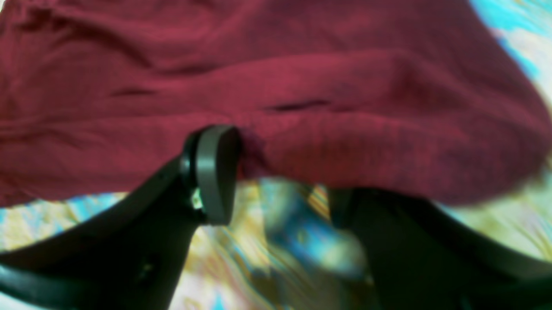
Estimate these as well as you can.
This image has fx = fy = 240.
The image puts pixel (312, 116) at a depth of 10.6 cm.
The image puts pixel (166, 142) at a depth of 14.0 cm.
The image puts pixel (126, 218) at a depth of 6.1 cm.
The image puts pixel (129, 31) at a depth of 15.6 cm.
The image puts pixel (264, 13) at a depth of 11.8 cm.
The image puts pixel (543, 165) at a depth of 7.7 cm.
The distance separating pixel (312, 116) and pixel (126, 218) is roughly 7.9 cm.
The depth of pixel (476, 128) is 8.3 cm.
